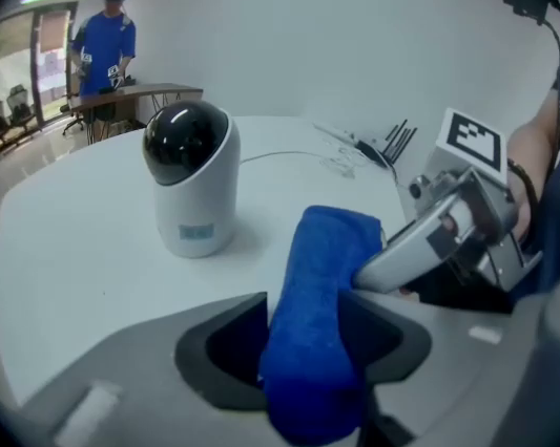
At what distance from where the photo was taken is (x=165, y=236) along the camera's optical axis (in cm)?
11.5

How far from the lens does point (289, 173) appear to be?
28.1 cm

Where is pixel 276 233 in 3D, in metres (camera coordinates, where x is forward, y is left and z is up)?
(0.177, 0.004, -0.011)

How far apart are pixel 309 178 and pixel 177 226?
0.241 meters

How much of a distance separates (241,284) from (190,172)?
9.4 cm

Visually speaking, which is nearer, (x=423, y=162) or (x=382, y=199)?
(x=382, y=199)

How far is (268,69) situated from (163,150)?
3.808ft

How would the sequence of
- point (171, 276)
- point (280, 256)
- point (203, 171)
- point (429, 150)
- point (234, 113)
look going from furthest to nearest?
point (234, 113)
point (429, 150)
point (280, 256)
point (171, 276)
point (203, 171)

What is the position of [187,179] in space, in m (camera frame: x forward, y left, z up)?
(0.081, 0.052, 0.024)

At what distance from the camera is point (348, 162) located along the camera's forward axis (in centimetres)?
44.1

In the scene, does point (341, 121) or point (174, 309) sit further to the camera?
point (341, 121)

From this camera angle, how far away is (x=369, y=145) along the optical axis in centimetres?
56.5

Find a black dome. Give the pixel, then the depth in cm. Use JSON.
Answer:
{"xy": [185, 142], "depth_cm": 7.2}

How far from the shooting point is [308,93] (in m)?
0.757

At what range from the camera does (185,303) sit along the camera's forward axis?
106 millimetres

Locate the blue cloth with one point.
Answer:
(317, 325)

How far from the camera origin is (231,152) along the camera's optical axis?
0.090m

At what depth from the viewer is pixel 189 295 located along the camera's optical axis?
0.111 metres
